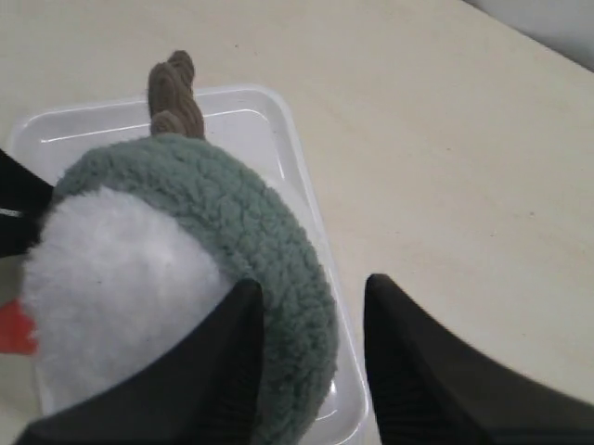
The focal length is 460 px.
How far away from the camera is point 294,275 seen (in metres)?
0.136

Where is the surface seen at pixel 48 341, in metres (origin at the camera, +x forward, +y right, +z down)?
(0.138, -0.074, 0.041)

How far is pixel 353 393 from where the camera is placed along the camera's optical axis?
319 millimetres

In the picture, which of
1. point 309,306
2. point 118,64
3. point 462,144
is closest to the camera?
point 309,306

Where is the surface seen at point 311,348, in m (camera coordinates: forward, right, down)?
(0.138, 0.005, 0.043)

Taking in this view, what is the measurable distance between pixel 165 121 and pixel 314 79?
221mm

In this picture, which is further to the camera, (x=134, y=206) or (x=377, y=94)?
(x=377, y=94)

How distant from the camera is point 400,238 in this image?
358 mm

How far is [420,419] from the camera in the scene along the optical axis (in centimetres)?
7.1

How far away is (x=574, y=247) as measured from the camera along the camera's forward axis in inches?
15.25

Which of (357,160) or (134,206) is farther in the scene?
(357,160)

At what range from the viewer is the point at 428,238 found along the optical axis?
0.363 m

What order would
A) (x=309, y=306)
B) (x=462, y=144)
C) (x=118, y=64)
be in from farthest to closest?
1. (x=462, y=144)
2. (x=118, y=64)
3. (x=309, y=306)

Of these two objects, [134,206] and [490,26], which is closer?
[134,206]

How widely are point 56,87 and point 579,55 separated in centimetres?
46.1

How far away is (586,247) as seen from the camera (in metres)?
0.390

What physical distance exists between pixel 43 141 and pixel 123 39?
9.9 centimetres

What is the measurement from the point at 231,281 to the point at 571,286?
1.138 feet

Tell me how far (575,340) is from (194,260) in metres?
0.354

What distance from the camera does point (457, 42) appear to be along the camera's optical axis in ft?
1.378

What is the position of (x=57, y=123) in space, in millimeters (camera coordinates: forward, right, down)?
(322, -167, -56)

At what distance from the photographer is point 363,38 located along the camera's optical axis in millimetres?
400

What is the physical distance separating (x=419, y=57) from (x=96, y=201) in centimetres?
33.8
